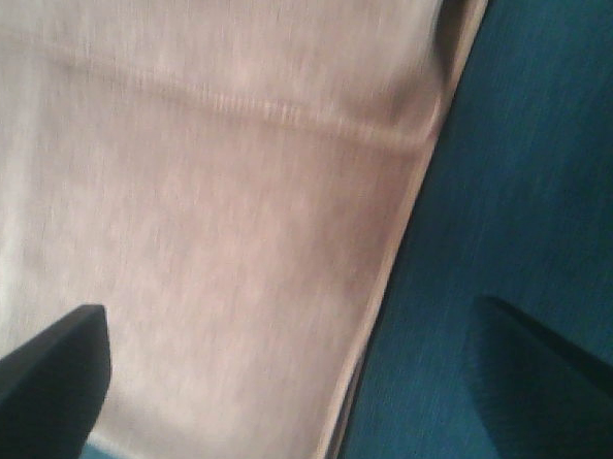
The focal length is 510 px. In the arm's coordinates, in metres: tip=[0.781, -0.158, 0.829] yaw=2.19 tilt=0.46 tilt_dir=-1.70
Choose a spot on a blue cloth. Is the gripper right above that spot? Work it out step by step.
Blue cloth: at (512, 223)
Going straight down, the gripper lands at: (345, 281)
Error right in the image ≈ 0.054 m
Error up in the image ≈ 0.023 m
Image right, in the arm's axes = (cos(yaw), sin(yaw)) = (cos(2.19), sin(2.19)) = (-0.580, 0.814)
Image up, in the arm's axes = (-sin(yaw), cos(yaw)) = (-0.814, -0.580)
Move = error right · image right + error up · image up = 0.054 · (-0.580, 0.814) + 0.023 · (-0.814, -0.580) = (-0.050, 0.031) m
Goal = tip + move = (0.781, -0.158) + (-0.050, 0.031) = (0.731, -0.127) m
Distance to move = √((-0.050)² + 0.031²) = 0.059 m
Lined up (within 0.02 m)? 0.059 ≥ 0.02, so no
